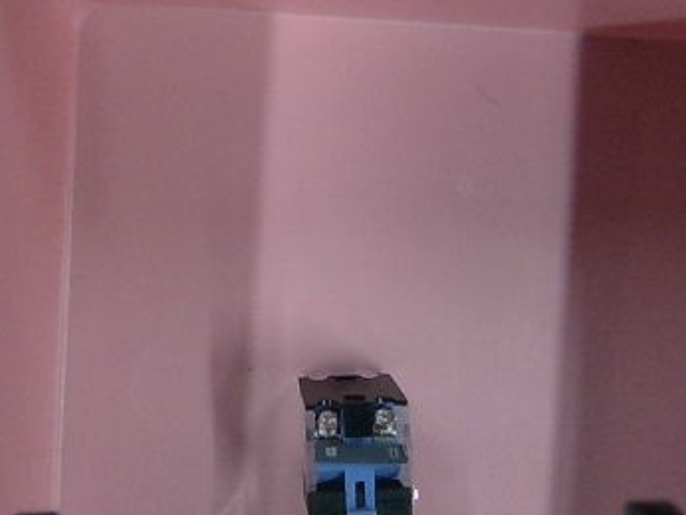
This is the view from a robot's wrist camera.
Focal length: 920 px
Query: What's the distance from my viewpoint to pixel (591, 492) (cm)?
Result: approx. 31 centimeters
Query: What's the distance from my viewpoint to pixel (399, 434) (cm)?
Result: approx. 26 centimeters
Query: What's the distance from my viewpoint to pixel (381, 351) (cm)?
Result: approx. 30 centimeters
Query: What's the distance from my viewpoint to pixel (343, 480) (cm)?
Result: approx. 26 centimeters
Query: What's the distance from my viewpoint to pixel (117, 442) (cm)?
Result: approx. 29 centimeters
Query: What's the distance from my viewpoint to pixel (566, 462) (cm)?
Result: approx. 31 centimeters
